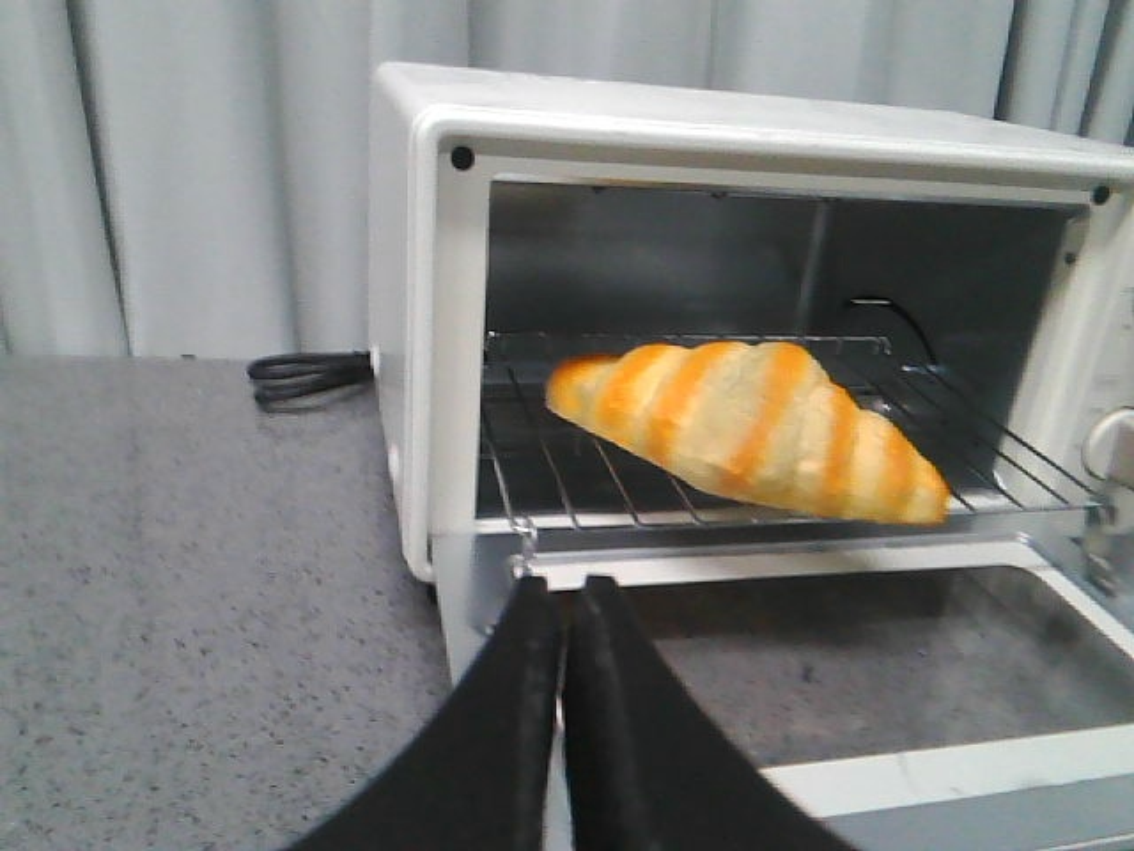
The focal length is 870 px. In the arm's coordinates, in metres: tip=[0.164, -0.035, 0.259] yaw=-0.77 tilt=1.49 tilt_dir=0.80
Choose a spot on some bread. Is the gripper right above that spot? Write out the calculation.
Bread: at (746, 421)
Going straight down, the gripper lands: below the picture
Error right in the picture ≈ 0.065 m
Error up in the picture ≈ 0.180 m
Picture right, in the arm's axes = (cos(yaw), sin(yaw)) = (cos(-0.77), sin(-0.77)) = (0.718, -0.696)
Picture up, in the arm's axes = (-sin(yaw), cos(yaw)) = (0.696, 0.718)
Move = error right × picture right + error up × picture up = 0.065 × (0.718, -0.696) + 0.180 × (0.696, 0.718) = (0.172, 0.084) m
Goal = tip + move = (0.164, -0.035) + (0.172, 0.084) = (0.336, 0.049) m
Distance to move = √(0.172² + 0.084²) = 0.191 m
Lined up (within 0.02 m)? 0.191 ≥ 0.02, so no
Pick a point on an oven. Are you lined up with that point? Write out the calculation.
Oven: at (927, 678)
Going straight down, the gripper lands: below the picture
Error right in the picture ≈ 0.146 m
Error up in the picture ≈ 0.176 m
Picture right, in the arm's axes = (cos(yaw), sin(yaw)) = (cos(-0.77), sin(-0.77)) = (0.718, -0.696)
Picture up, in the arm's axes = (-sin(yaw), cos(yaw)) = (0.696, 0.718)
Move = error right × picture right + error up × picture up = 0.146 × (0.718, -0.696) + 0.176 × (0.696, 0.718) = (0.227, 0.025) m
Goal = tip + move = (0.164, -0.035) + (0.227, 0.025) = (0.391, -0.010) m
Distance to move = √(0.227² + 0.025²) = 0.228 m
Lined up (within 0.02 m)? 0.228 ≥ 0.02, so no
